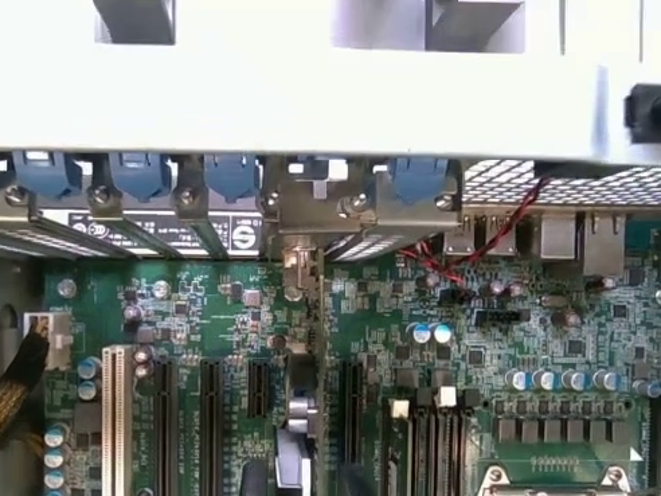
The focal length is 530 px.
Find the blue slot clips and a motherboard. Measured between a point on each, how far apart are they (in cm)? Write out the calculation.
Blue slot clips: at (144, 168), depth ~ 11.1 cm
Motherboard: at (480, 351), depth ~ 23.7 cm
Difference across the image ~ 13.1 cm
Depth difference = 23.7 - 11.1 = 12.6 cm
Distance = sqrt(difference across the image**2 + depth difference**2) = sqrt(13.1**2 + 12.6**2) = 18.2 cm
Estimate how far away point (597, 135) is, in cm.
8.5
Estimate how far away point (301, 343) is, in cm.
23.2
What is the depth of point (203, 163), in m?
0.118
